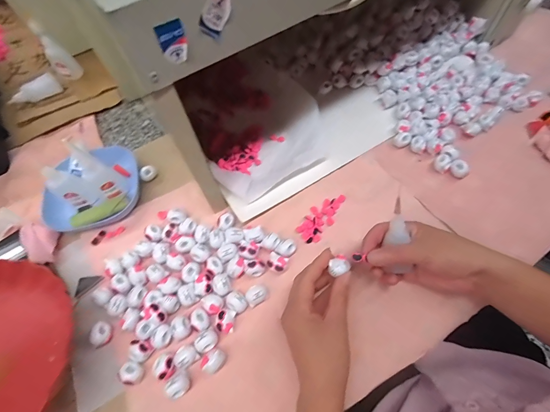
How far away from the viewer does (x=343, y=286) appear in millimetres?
303

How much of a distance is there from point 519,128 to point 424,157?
0.557 feet

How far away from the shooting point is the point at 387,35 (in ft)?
1.55

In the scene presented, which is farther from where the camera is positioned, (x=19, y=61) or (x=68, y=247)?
(x=19, y=61)

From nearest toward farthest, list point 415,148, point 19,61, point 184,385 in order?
point 184,385 → point 415,148 → point 19,61

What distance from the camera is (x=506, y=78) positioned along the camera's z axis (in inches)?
18.65

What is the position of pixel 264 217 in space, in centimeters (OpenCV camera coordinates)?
(-1.5, 1.7, 39.6)

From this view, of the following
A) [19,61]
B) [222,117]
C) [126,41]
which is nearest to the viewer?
[126,41]

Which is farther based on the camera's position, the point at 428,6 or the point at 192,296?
the point at 428,6

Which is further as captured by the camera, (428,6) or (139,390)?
(428,6)

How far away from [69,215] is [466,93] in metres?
0.65

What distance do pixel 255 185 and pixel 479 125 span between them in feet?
1.17

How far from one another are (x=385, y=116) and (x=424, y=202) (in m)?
0.16

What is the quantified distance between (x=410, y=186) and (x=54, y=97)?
0.68 metres

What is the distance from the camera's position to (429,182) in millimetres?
420

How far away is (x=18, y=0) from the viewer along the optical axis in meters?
0.51

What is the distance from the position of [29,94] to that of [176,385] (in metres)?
0.60

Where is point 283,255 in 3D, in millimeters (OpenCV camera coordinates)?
(11, 64, 358)

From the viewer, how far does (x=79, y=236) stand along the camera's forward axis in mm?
409

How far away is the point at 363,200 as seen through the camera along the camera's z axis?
15.84 inches

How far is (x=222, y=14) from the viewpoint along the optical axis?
8.34 inches

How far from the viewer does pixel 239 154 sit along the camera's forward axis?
0.42m

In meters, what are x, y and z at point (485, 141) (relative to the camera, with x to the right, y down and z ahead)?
(0.333, -0.103, 0.445)
